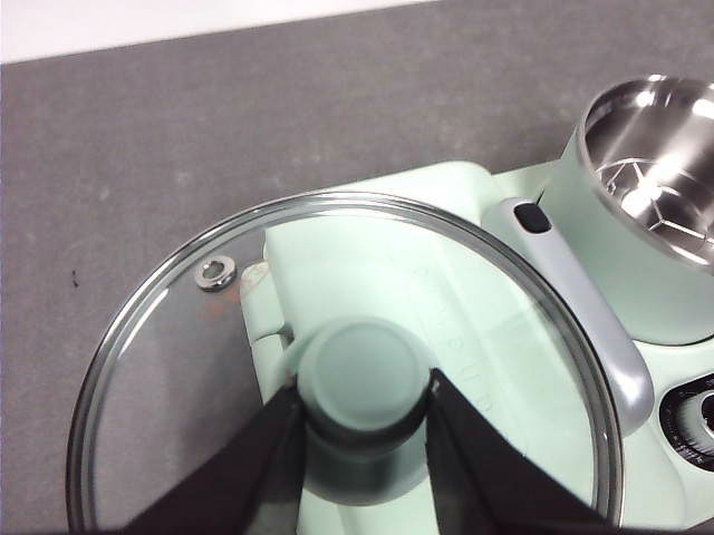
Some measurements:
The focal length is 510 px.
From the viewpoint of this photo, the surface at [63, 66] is 51.4 cm away.
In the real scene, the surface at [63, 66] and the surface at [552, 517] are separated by 60.4 cm, point to point.
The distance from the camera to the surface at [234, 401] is 17.6 cm.
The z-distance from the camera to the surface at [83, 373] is 34.8 cm.
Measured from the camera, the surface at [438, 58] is 55.9 cm away.
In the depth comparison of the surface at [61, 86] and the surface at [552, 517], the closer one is the surface at [552, 517].
